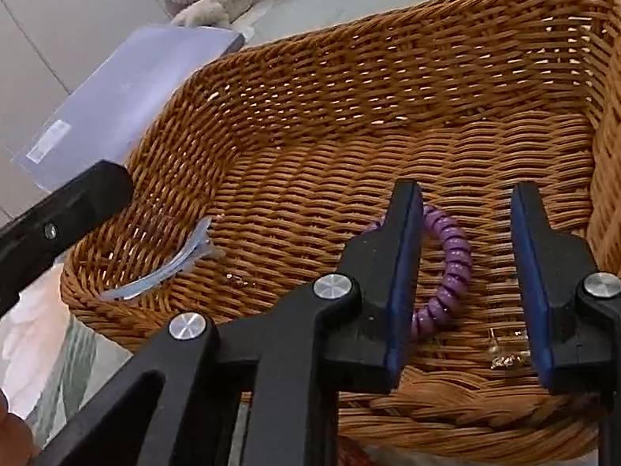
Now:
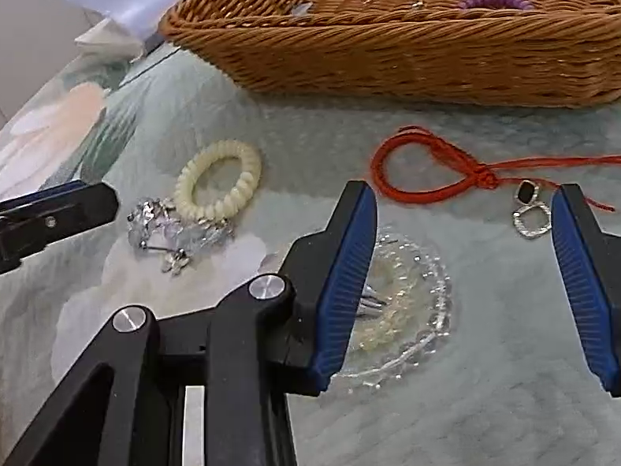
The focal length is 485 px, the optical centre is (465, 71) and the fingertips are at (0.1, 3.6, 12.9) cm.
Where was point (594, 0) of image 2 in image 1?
[562, 184]
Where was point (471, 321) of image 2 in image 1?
out of view
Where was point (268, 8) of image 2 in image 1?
[184, 200]
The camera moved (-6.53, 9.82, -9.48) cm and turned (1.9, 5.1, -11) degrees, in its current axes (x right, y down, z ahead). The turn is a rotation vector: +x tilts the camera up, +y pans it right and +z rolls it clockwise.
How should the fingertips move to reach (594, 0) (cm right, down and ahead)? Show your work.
In image 1: (562, 184)
Lens distortion: small
Without the rotation = (562, 184) rotated by (-1.9, -5.1, 11) degrees = (494, 212)
Shift in y = 212 - 0 = 212 px
Pixels from centre = 212 - 71 = 141 px
Depth = (focal length * move down - pixels from centre * move ahead) / shift = (485 * 9.82 - 141 * (-9.48)) / 212 = (4762.7 - (-1336.68)) / 212 = 6099.38 / 212 = 28.8 cm
Right of the camera ≈ 7.9 cm
Down from the camera ≈ -4.4 cm
Offset = (right, down, depth) - fingertips = (7.9, -4.4, 28.8) - (0.1, 3.6, 12.9) = (7.8, -8.0, 15.9) cm
Is that point where the fingertips would close? no
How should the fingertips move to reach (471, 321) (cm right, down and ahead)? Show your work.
In image 1: out of view, so can't triangulate
Depth ≈ 14.9 cm
Right of the camera ≈ 0.2 cm
Down from the camera ≈ 8.5 cm
Offset = (right, down, depth) - fingertips = (0.2, 8.5, 14.9) - (0.1, 3.6, 12.9) = (0.1, 4.9, 2.0) cm
Is that point where the fingertips would close? no
